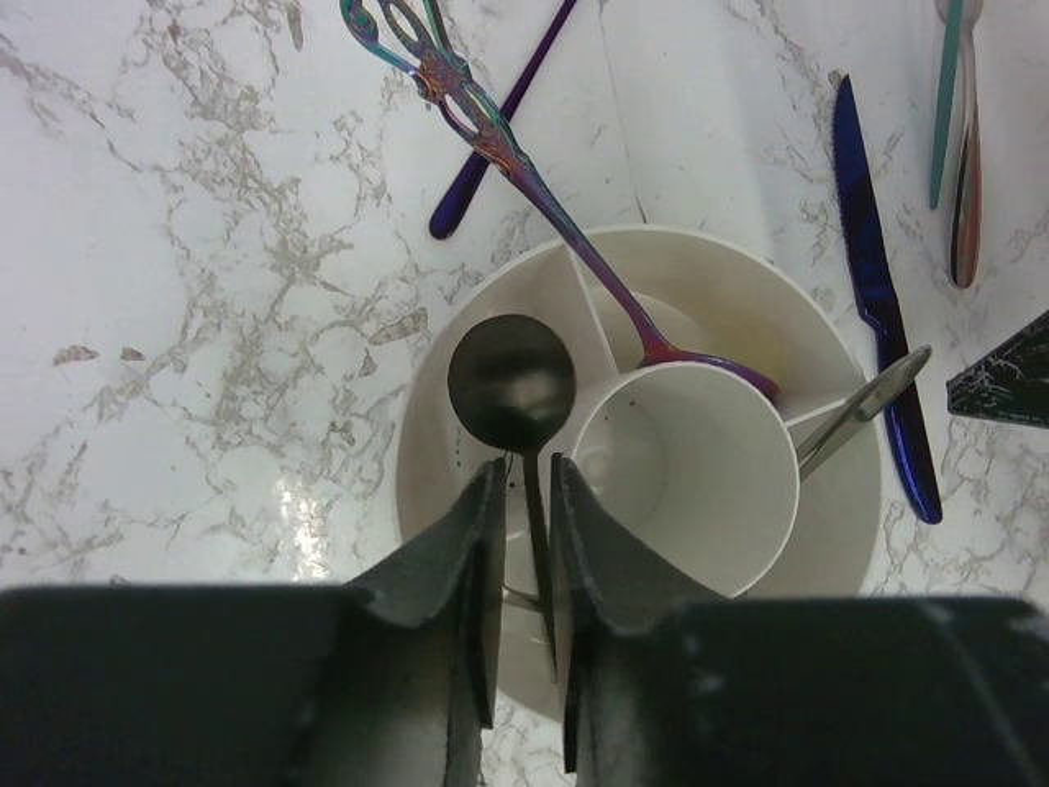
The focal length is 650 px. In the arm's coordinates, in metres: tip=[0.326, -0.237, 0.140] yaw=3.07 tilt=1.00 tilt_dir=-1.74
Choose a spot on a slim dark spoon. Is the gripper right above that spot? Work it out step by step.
Slim dark spoon: at (512, 373)
Where the gripper would land: (483, 473)
Gap right in the image ≈ -0.004 m
Gap up in the image ≈ 0.024 m
Image right, in the arm's axes = (cos(yaw), sin(yaw)) = (cos(3.07), sin(3.07)) = (-0.997, 0.072)
Image up, in the arm's axes = (-sin(yaw), cos(yaw)) = (-0.072, -0.997)
Move = gap right × image right + gap up × image up = -0.004 × (-0.997, 0.072) + 0.024 × (-0.072, -0.997) = (0.002, -0.024) m
Target = tip + move = (0.326, -0.237) + (0.002, -0.024) = (0.328, -0.261) m
Distance to move = √(0.002² + (-0.024)²) = 0.024 m
Lined up (within 0.02 m)? 0.024 ≥ 0.02, so no
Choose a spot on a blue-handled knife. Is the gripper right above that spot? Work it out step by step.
Blue-handled knife: at (869, 263)
Where the gripper would land: (483, 473)
Gap right in the image ≈ 0.180 m
Gap up in the image ≈ 0.098 m
Image right, in the arm's axes = (cos(yaw), sin(yaw)) = (cos(3.07), sin(3.07)) = (-0.997, 0.072)
Image up, in the arm's axes = (-sin(yaw), cos(yaw)) = (-0.072, -0.997)
Move = gap right × image right + gap up × image up = 0.180 × (-0.997, 0.072) + 0.098 × (-0.072, -0.997) = (-0.187, -0.085) m
Target = tip + move = (0.326, -0.237) + (-0.187, -0.085) = (0.139, -0.322) m
Distance to move = √((-0.187)² + (-0.085)²) = 0.205 m
Lined up (within 0.02 m)? 0.205 ≥ 0.02, so no
